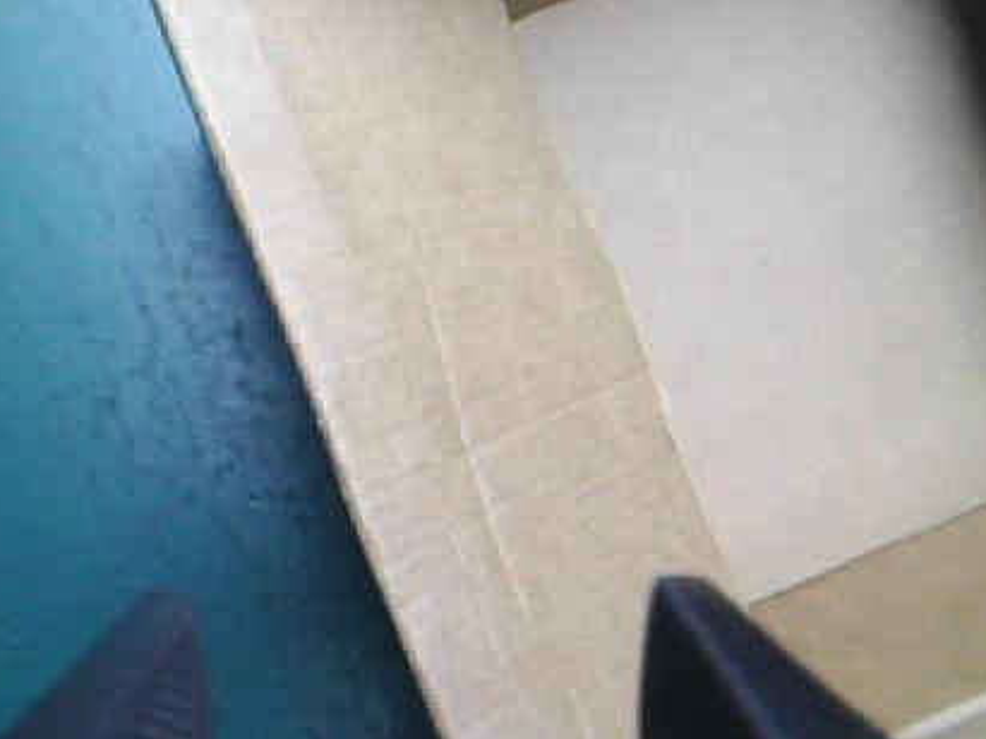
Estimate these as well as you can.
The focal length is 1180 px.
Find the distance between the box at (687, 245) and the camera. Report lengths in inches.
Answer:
13.3
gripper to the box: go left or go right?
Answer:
right
